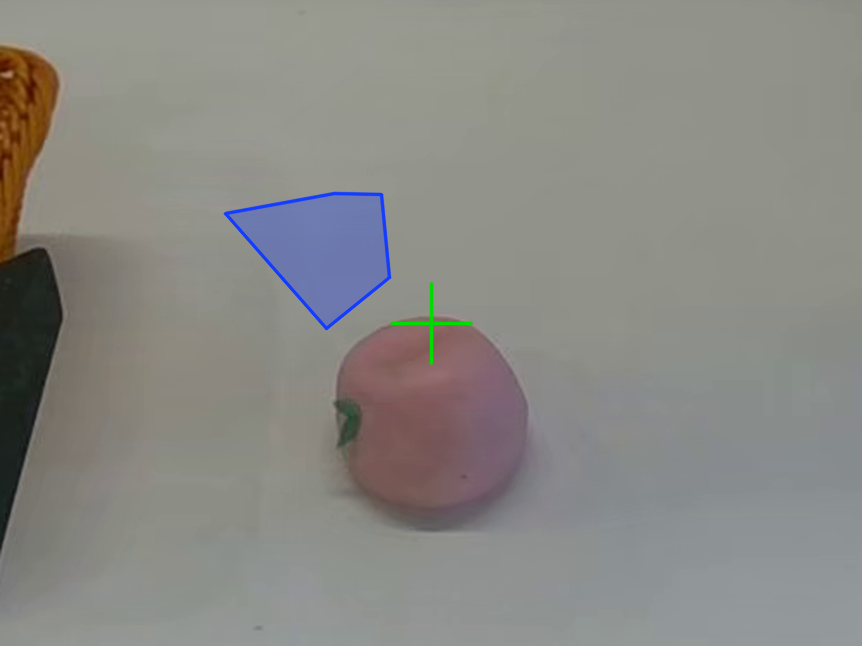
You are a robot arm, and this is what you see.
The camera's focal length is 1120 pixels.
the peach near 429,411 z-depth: 32.5 cm
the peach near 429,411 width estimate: 5.9 cm
